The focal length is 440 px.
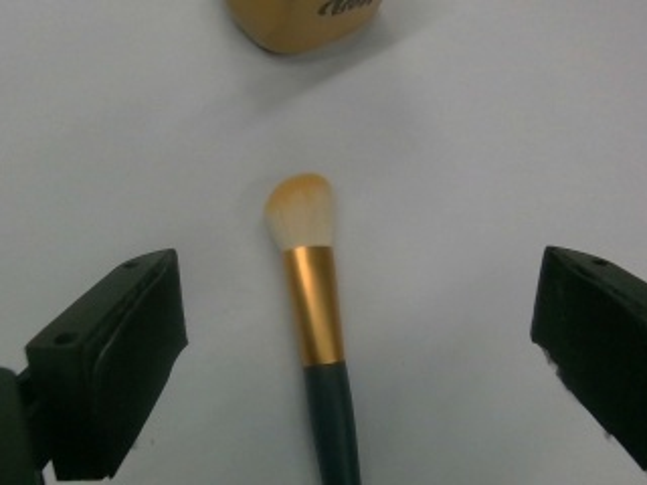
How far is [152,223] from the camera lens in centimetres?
18.2

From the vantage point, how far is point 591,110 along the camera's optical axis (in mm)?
242

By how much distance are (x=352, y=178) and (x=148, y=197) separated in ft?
0.297

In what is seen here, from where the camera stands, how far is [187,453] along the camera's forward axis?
164mm

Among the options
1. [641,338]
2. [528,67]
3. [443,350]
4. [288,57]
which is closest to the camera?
[641,338]

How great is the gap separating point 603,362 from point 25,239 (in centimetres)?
19.3

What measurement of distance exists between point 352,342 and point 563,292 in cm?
11.0

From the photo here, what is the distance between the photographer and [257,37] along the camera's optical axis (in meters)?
0.201

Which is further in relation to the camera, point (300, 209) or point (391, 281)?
point (391, 281)

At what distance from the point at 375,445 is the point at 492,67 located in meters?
0.198

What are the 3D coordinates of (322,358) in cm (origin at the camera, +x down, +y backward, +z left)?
(4.4, -16.7, 0.0)

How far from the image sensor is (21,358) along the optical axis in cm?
16.1

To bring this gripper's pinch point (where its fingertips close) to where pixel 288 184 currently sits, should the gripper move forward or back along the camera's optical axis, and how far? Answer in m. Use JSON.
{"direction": "forward", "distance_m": 0.064}

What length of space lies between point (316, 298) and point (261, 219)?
0.147ft

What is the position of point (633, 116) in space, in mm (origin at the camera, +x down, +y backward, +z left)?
(-71, -247, -173)

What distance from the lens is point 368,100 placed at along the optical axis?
0.216 m

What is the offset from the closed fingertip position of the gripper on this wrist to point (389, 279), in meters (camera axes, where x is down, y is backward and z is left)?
(0.009, -0.082, -0.022)

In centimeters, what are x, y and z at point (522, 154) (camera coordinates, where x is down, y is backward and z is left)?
(-4.5, -22.6, -10.2)

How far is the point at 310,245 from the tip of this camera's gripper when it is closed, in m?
0.063

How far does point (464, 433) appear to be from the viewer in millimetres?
186

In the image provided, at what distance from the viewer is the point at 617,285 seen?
0.253 feet

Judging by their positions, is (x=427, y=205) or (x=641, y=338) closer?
(x=641, y=338)

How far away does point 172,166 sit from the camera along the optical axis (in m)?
0.189

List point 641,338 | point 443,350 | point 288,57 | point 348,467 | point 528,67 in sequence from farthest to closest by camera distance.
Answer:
1. point 528,67
2. point 288,57
3. point 443,350
4. point 348,467
5. point 641,338

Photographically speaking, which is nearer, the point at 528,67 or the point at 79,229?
the point at 79,229

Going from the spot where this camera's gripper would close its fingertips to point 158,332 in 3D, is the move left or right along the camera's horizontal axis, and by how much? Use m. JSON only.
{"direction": "left", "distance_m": 0.039}

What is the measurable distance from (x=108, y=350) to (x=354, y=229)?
0.142m
